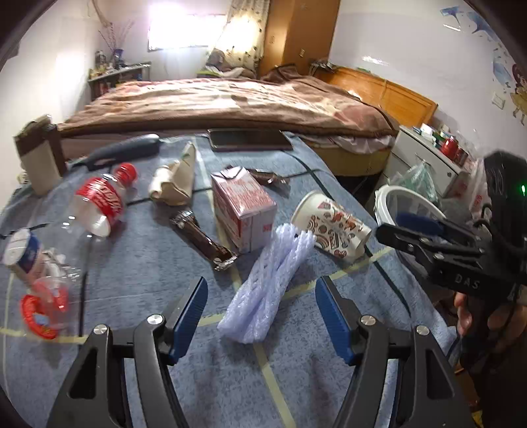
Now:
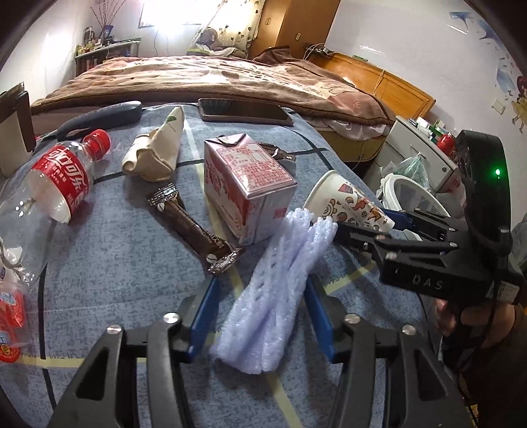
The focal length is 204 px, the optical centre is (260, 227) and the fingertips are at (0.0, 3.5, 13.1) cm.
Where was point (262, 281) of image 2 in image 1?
[257, 277]
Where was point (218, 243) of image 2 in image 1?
[223, 251]
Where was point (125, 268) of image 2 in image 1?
[154, 269]
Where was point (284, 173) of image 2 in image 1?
[267, 198]
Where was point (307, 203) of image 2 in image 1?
[293, 220]
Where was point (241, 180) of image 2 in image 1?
[236, 206]
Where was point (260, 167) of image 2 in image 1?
[250, 195]
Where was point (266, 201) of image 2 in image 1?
[254, 220]
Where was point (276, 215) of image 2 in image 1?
[265, 230]
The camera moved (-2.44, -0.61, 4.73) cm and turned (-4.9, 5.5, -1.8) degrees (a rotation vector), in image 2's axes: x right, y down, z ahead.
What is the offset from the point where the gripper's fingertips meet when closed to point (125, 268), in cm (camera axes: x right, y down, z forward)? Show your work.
In image 1: (154, 269)
Lens distortion: significant, but it mostly cancels in the depth
With the camera's turn undone = (154, 269) rotated by (4.9, -5.5, 1.8) degrees = (128, 249)
Parallax in y = 249 − 268 = -19 px
Pixels from centre = 249 − 227 = 22 px
Depth = (focal length × move down − pixels from centre × move ahead) ÷ parallax = (204 × (-0.61) − 22 × 4.73) ÷ (-19) = (-124.44 − 104.06) ÷ (-19) = -228.5 ÷ (-19) = 12.0 cm
Right of the camera ≈ -9.7 cm
Down from the camera ≈ 2.9 cm
Offset = (right, down, depth) − fingertips = (-9.7, 2.9, 12.0) − (0.0, 3.5, 13.1) = (-9.7, -0.6, -1.1) cm
Would closing now pinch that exact spot? no
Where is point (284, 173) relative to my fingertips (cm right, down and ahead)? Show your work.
In image 1: (267, 198)
Lens distortion: small
With the camera's turn undone = (267, 198) rotated by (4.9, -5.5, 1.8) degrees = (249, 180)
Parallax in x = 249 − 284 = -35 px
Pixels from centre = 249 − 260 = -11 px
Depth = (focal length × move right − pixels from centre × move ahead) ÷ parallax = (204 × (-2.44) − (-11) × 4.73) ÷ (-35) = (-497.76 − (-52.03)) ÷ (-35) = -445.73 ÷ (-35) = 12.7 cm
Right of the camera = (x − centre x) × depth ÷ focal length = (284 − 260) × 12.7 ÷ 204 = 1.5 cm
Down from the camera = (y − centre y) × depth ÷ focal length = (173 − 227) × 12.7 ÷ 204 = -3.4 cm
Offset = (right, down, depth) − fingertips = (1.5, -3.4, 12.7) − (0.0, 3.5, 13.1) = (1.5, -6.9, -0.4) cm
Would closing now pinch that exact spot? no
